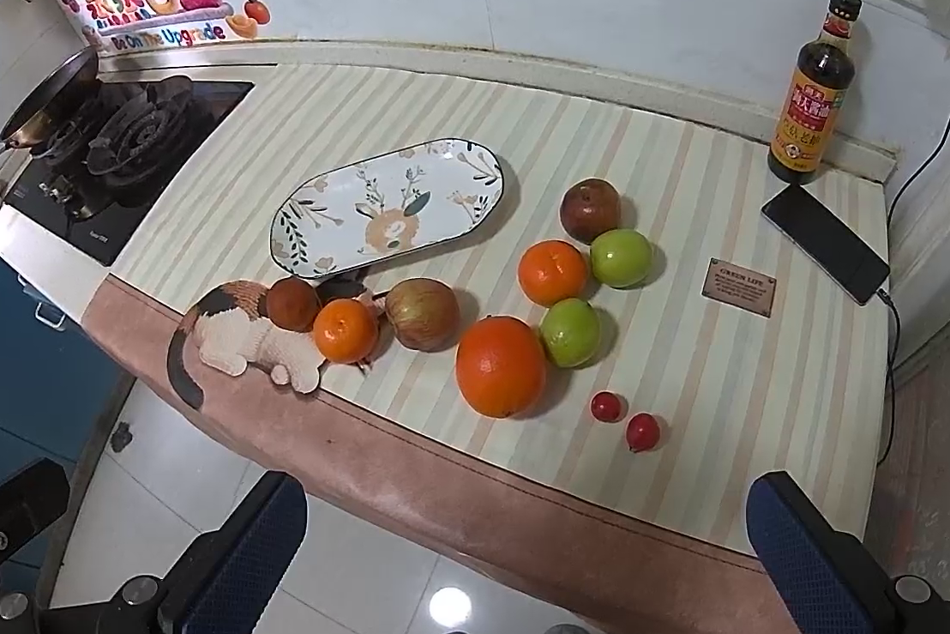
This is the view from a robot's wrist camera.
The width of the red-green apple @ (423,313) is 7 cm.
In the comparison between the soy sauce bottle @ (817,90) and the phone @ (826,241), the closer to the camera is the soy sauce bottle.
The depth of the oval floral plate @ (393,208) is 58 cm.
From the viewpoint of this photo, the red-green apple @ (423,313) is 46 cm away.
